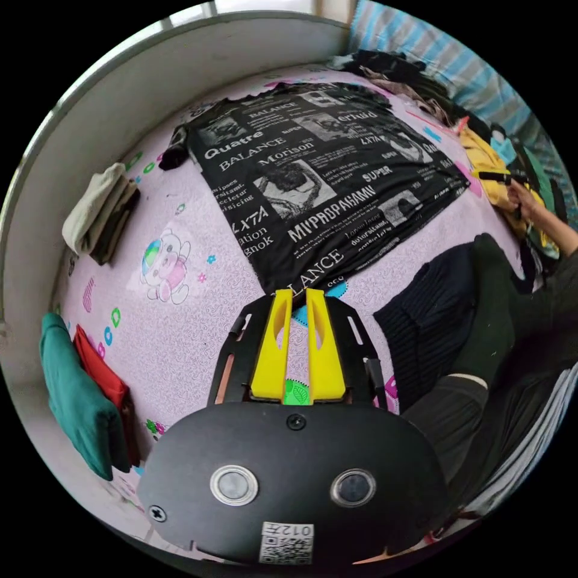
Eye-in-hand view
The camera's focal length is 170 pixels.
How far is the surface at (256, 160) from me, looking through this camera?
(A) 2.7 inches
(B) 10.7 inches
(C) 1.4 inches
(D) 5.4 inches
B
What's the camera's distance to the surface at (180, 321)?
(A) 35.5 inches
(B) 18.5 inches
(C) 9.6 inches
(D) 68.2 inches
C
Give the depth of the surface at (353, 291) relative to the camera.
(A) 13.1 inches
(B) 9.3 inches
B
